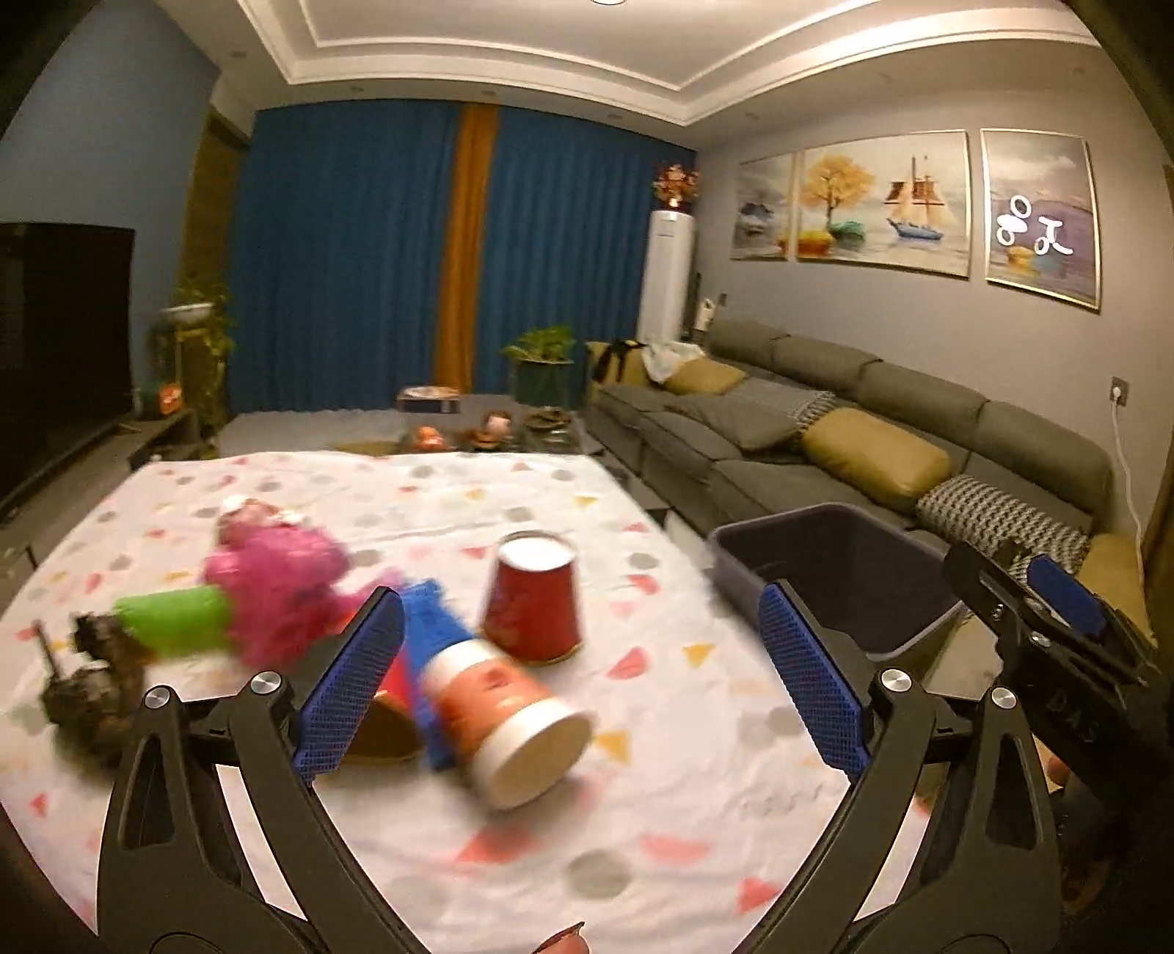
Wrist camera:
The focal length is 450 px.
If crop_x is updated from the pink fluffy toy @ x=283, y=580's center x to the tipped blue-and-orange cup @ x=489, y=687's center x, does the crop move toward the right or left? Right.
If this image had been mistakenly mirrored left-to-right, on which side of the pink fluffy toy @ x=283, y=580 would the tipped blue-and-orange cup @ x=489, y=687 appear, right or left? Left.
